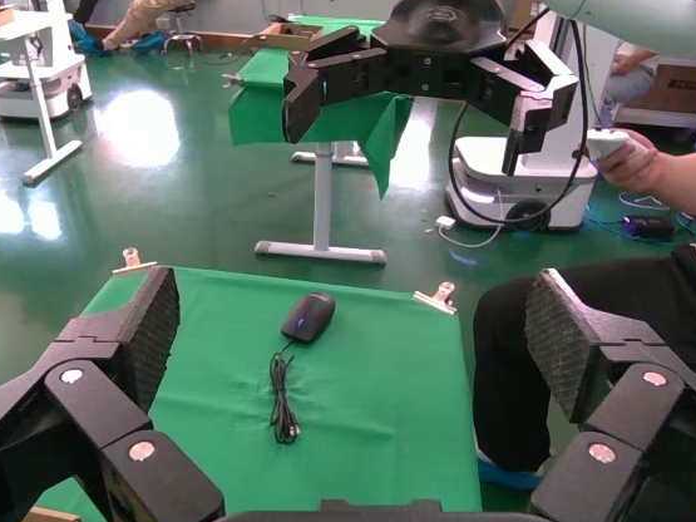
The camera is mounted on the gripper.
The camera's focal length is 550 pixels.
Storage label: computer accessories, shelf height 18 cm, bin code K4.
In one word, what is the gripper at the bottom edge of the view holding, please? Nothing
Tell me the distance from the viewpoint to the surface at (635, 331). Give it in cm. Around 12.6 cm.
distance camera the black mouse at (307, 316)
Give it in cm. Around 90.6 cm.
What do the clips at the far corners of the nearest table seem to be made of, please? The clips seem to be made of shiny metal.
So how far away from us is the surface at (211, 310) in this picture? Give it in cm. Around 93.0 cm.
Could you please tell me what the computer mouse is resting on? On the green cloth
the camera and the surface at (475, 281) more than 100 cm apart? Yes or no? Yes.
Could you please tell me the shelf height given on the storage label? The shelf height on the label is 18 cm.
